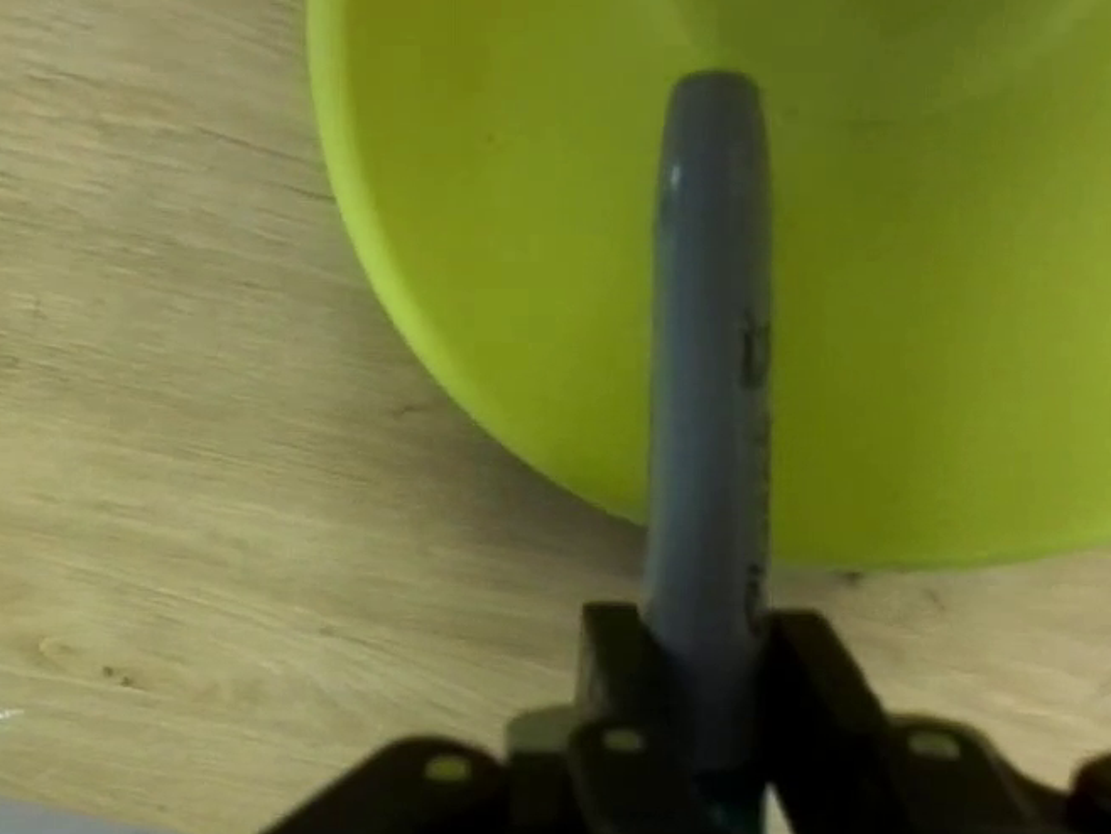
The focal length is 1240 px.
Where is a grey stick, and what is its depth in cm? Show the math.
Pixel: (713, 335)
Edges: (651, 422), (769, 425)
Span in pixels = √((769 - 651)² + (425 - 422)²) = 118 px
Physical span ≈ 1.4 cm
Depth = focal length · physical span / span in pixels = 1240 · 1.4 / 118 = 14.7 cm
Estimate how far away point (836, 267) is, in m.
0.229
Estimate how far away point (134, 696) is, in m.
0.397
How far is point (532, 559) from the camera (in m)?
0.332
